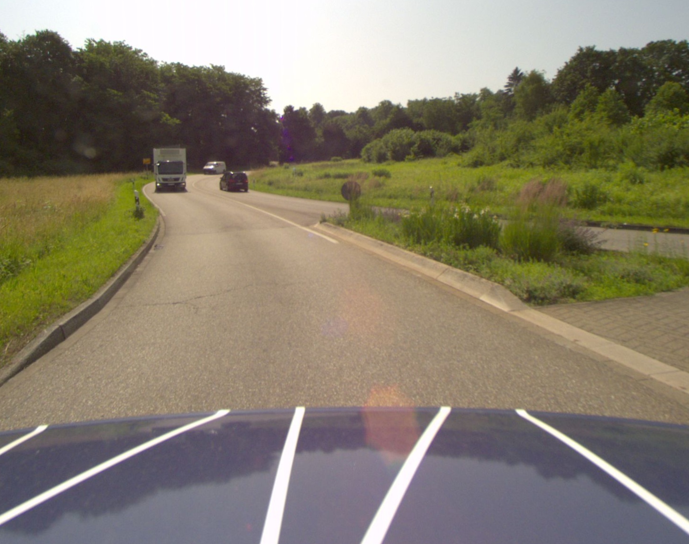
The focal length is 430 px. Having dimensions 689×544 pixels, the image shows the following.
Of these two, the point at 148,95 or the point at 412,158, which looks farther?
the point at 148,95

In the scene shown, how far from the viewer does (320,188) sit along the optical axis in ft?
99.2

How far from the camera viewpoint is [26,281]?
22.3 ft

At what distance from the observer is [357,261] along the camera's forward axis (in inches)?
324

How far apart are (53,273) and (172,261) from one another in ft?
7.34

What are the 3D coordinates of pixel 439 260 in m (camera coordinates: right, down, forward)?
(1.47, -0.23, 7.18)

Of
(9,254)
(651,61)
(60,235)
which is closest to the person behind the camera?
(9,254)

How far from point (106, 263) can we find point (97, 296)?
1981 millimetres

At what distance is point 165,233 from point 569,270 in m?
10.5

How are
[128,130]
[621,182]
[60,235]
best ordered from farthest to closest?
[128,130], [621,182], [60,235]

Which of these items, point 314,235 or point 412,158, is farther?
point 412,158

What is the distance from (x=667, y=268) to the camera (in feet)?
22.3

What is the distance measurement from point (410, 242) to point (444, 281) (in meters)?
2.46

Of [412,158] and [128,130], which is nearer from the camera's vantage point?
[412,158]

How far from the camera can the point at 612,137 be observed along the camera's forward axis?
27.8 m

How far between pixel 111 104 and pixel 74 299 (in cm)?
6799

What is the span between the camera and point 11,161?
52101mm

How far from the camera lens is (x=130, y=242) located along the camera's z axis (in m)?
9.58

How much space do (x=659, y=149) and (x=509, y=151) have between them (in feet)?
41.4

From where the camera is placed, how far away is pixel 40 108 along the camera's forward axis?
54.0 metres

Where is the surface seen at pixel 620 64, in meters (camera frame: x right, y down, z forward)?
(49.50, -37.67, 77.72)

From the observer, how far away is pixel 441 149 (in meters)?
53.9

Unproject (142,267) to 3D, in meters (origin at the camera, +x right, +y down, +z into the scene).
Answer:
(-4.06, -0.09, 8.33)
